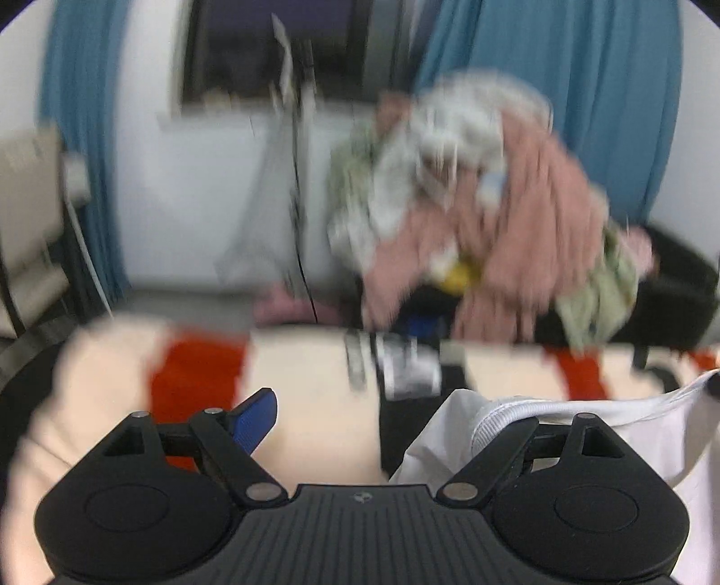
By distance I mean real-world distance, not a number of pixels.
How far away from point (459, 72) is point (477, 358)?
1.13m

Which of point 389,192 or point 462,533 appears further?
point 389,192

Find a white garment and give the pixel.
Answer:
(444,441)

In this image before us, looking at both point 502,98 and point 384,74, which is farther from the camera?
point 384,74

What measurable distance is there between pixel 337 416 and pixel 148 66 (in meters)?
1.50

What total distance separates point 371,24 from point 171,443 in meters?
1.52

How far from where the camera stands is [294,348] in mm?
310

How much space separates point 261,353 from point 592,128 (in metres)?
1.57

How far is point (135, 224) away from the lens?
118.3cm

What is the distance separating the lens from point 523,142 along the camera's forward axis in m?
0.67

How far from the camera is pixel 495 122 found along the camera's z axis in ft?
2.29

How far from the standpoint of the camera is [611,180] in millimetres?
1195

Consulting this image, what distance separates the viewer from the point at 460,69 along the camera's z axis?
0.96m

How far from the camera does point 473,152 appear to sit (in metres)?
0.72

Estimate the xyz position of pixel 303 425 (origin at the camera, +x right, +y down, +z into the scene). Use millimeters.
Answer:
(-42, 81, 224)

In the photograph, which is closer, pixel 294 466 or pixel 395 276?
pixel 294 466

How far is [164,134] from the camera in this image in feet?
3.38

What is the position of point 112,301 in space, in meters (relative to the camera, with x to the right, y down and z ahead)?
(-1.190, -0.033, 1.267)
